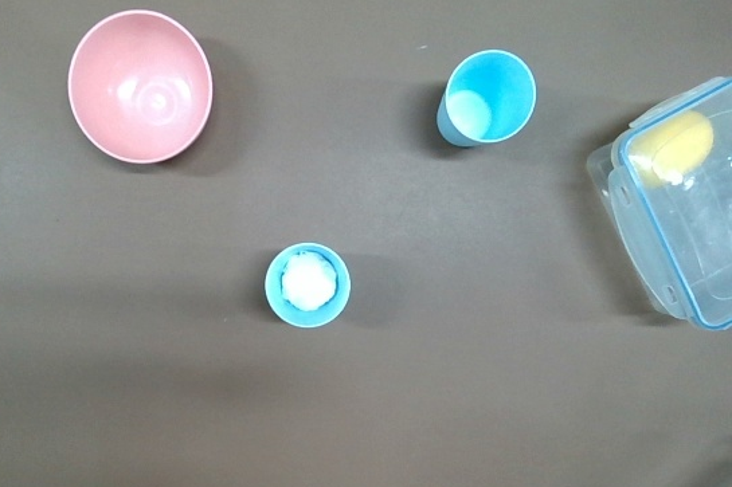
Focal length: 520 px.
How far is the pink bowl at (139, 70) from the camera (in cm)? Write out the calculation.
True size ≈ 13.2 cm
Opposite edges: (69, 86), (211, 86)
Apparent size = 211 - 69 = 142 px
Depth = focal length × true size / apparent size = 520 × 13.2 / 142 = 48.3 cm
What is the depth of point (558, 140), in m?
0.517
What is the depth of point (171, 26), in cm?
47.0
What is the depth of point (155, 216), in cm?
54.2
